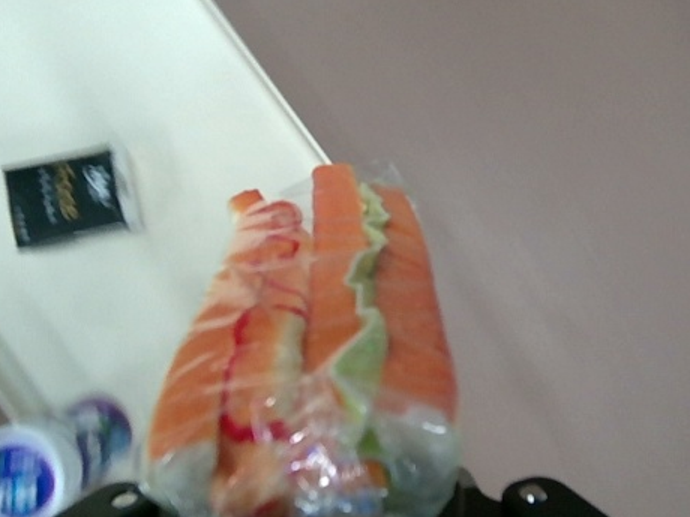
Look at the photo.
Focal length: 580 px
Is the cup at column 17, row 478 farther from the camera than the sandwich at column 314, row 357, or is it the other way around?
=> the cup
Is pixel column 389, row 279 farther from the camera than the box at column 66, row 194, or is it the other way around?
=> the box at column 66, row 194
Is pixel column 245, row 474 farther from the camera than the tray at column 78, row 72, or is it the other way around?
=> the tray at column 78, row 72
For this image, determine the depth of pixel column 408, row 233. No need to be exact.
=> approx. 14 cm
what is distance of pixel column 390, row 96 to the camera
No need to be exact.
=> approx. 38 cm
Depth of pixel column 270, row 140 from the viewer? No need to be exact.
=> approx. 39 cm
